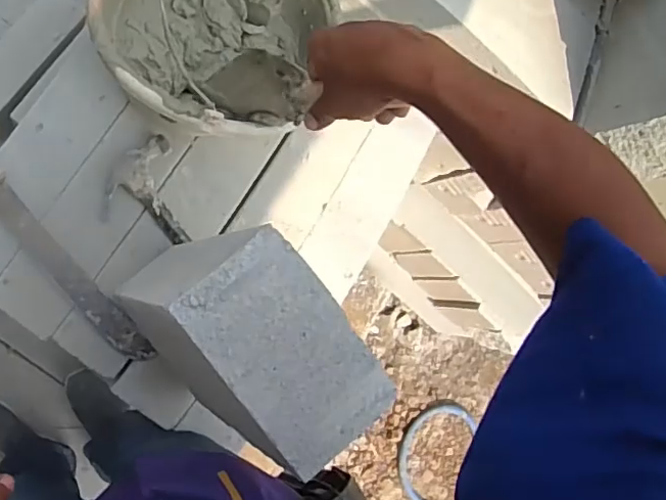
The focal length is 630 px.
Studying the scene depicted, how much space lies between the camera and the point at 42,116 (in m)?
0.72

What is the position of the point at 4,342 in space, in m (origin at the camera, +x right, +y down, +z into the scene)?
(-0.687, 0.211, 1.200)

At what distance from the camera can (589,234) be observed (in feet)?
1.07

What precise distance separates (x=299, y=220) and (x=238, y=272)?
44.9cm

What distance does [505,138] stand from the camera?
1.220ft

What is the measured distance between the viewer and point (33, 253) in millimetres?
719

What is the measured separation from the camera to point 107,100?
29.85 inches

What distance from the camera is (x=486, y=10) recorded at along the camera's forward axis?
2.622 ft

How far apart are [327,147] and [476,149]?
1.687 ft

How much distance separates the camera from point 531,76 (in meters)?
0.82

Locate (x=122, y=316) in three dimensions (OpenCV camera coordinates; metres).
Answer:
(-0.264, 0.086, 0.763)

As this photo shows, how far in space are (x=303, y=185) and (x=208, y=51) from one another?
0.800 feet

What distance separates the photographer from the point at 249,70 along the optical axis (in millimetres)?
606

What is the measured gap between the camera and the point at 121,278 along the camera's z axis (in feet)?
2.49

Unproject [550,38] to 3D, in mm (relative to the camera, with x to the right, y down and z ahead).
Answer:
(337, -282, 844)

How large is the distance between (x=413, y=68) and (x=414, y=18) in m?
0.45
